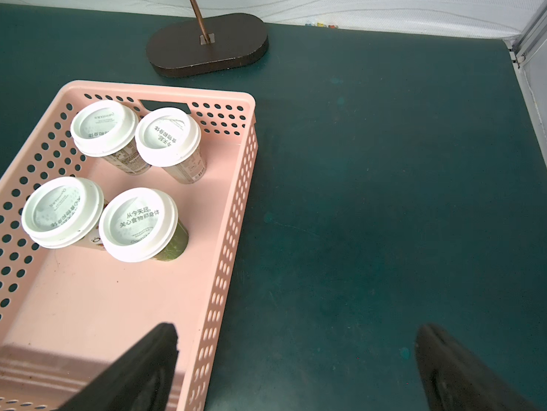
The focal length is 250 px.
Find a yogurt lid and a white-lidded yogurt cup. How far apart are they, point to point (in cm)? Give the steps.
Yogurt lid: pixel (61, 214), depth ≈ 26.3 cm
White-lidded yogurt cup: pixel (103, 127), depth ≈ 30.7 cm
Offset across the image ≈ 9.8 cm
Depth offset = 30.7 - 26.3 = 4.4 cm
Straight-line distance = √(offset across the image² + depth offset²) = √(9.8² + 4.4²) = 10.7 cm
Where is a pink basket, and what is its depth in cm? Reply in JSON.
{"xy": [38, 314], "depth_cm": 28.6}
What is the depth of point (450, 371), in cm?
7.6
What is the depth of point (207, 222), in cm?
33.0
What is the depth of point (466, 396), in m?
0.069
